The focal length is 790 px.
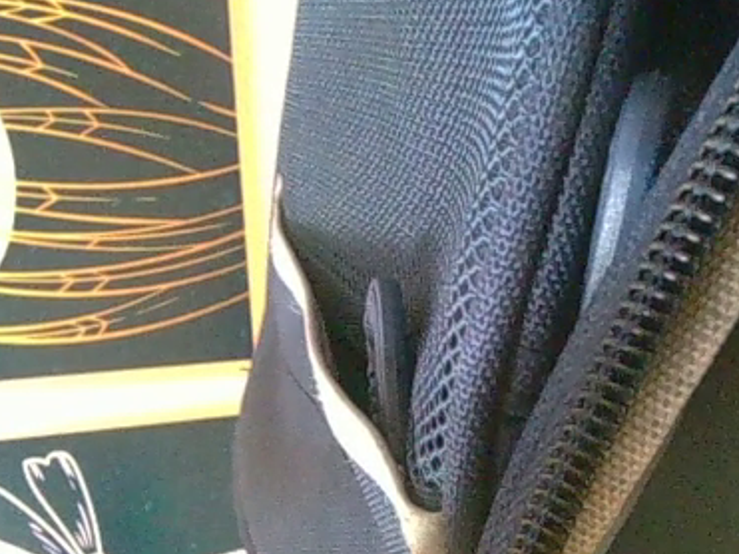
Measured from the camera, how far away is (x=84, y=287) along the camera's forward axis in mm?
624

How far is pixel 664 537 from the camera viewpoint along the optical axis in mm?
92

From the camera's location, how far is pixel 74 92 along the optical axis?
63.4 centimetres

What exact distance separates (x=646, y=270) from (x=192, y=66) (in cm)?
62.4

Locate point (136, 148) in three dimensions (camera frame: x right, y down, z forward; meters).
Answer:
(-0.176, -0.097, 0.639)

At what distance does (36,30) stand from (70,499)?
0.349 metres

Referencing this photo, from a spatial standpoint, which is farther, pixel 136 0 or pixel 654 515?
pixel 136 0

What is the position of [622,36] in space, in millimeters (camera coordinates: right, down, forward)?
(26, -25, 80)

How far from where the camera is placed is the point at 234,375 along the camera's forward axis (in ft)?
2.090

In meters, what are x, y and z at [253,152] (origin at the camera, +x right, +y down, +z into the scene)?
(-0.090, -0.098, 0.654)

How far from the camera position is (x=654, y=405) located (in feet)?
0.240

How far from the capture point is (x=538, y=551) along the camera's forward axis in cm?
7.6

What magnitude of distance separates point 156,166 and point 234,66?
101mm

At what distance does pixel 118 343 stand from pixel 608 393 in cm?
59.2

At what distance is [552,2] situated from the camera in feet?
0.271

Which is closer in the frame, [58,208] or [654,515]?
[654,515]

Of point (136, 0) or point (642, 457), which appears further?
point (136, 0)

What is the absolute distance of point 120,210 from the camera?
2.077 feet

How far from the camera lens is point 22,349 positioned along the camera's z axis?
24.13 inches

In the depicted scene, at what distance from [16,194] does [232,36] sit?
7.96 inches
